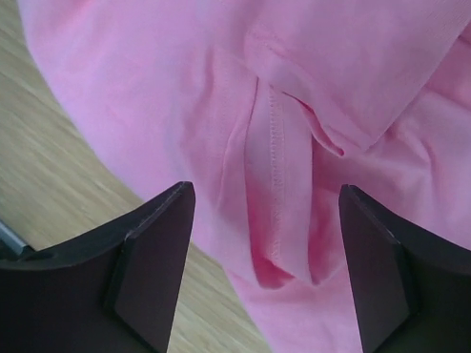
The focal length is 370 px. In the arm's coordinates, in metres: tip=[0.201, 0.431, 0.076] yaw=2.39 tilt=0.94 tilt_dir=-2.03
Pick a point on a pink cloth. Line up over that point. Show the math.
Pink cloth: pixel (273, 63)
Spot straight below the gripper: (292, 185)
Error right in the image ≈ -0.007 m
Error up in the image ≈ 0.058 m
Image right, in the arm's axes = (cos(yaw), sin(yaw)) = (cos(2.39), sin(2.39)) = (-0.731, 0.683)
Image up, in the arm's axes = (-sin(yaw), cos(yaw)) = (-0.683, -0.731)
Move = error right × image right + error up × image up = -0.007 × (-0.731, 0.683) + 0.058 × (-0.683, -0.731) = (-0.034, -0.047) m
Target = tip + move = (0.201, 0.431) + (-0.034, -0.047) = (0.167, 0.384) m
Length of the move = √((-0.034)² + (-0.047)²) = 0.058 m
Lined up already (within 0.02 m)? 0.058 ≥ 0.02, so no
